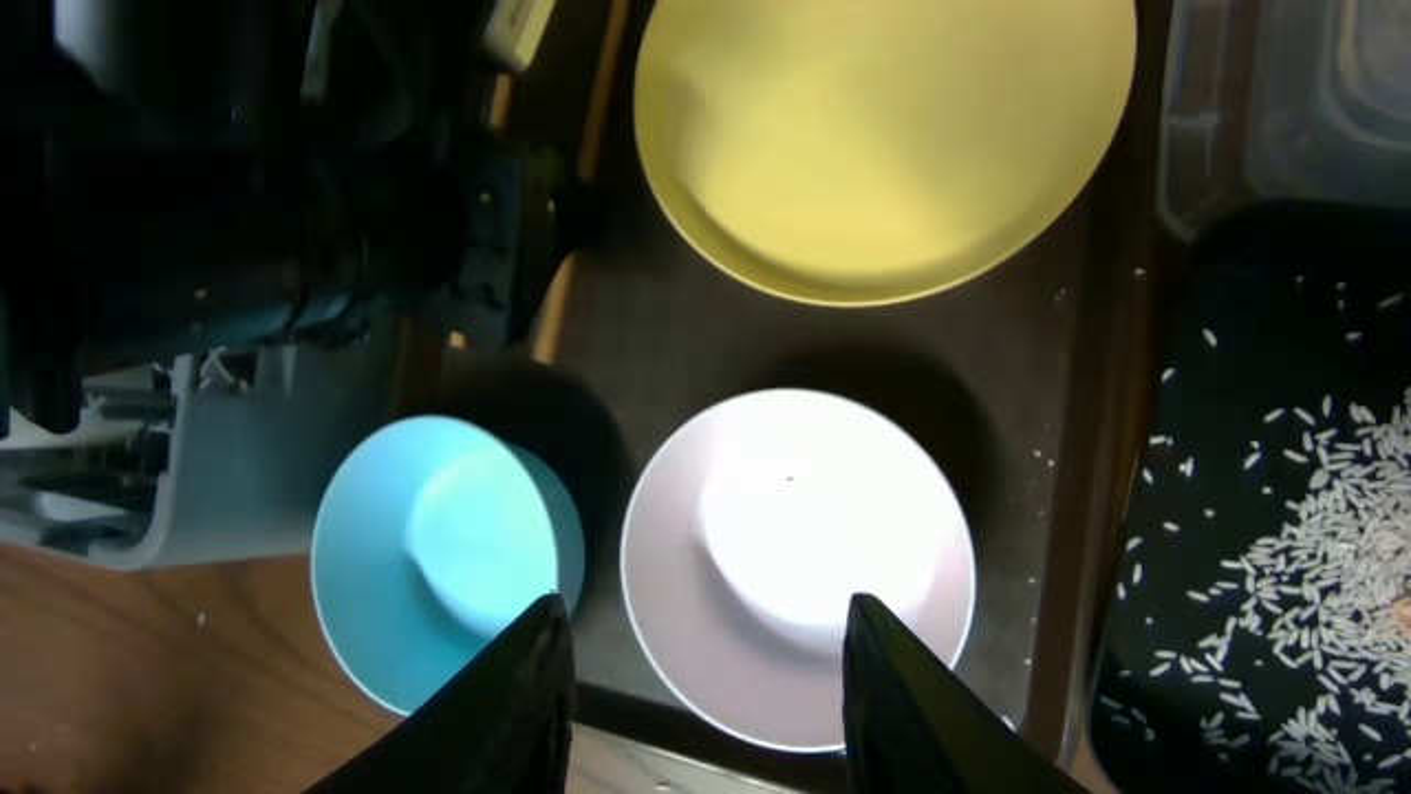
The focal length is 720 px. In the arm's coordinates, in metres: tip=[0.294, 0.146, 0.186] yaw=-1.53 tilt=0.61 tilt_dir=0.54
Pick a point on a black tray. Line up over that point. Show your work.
Black tray: at (1266, 353)
Going straight down, the gripper lands at: (859, 532)
Offset right in the picture ~ 0.136 m
Offset up in the picture ~ 0.064 m
Picture right, in the arm's axes = (cos(yaw), sin(yaw)) = (cos(-1.53), sin(-1.53)) = (0.041, -0.999)
Picture up, in the arm's axes = (-sin(yaw), cos(yaw)) = (0.999, 0.041)
Move = offset right * picture right + offset up * picture up = 0.136 * (0.041, -0.999) + 0.064 * (0.999, 0.041) = (0.070, -0.133) m
New position = tip + move = (0.294, 0.146) + (0.070, -0.133) = (0.364, 0.013) m
Length of the move = sqrt(0.070**2 + (-0.133)**2) = 0.150 m
Lined up before the move (within 0.02 m)? 0.150 >= 0.02, so no
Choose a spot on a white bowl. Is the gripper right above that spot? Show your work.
White bowl: at (794, 552)
Going straight down, the gripper lands at: (859, 532)
Offset right in the picture ~ -0.025 m
Offset up in the picture ~ -0.009 m
Picture right, in the arm's axes = (cos(yaw), sin(yaw)) = (cos(-1.53), sin(-1.53)) = (0.041, -0.999)
Picture up, in the arm's axes = (-sin(yaw), cos(yaw)) = (0.999, 0.041)
Move = offset right * picture right + offset up * picture up = -0.025 * (0.041, -0.999) + (-0.009) * (0.999, 0.041) = (-0.010, 0.025) m
New position = tip + move = (0.294, 0.146) + (-0.010, 0.025) = (0.284, 0.171) m
Length of the move = sqrt((-0.010)**2 + 0.025**2) = 0.027 m
Lined up (within 0.02 m)? 0.027 >= 0.02, so no
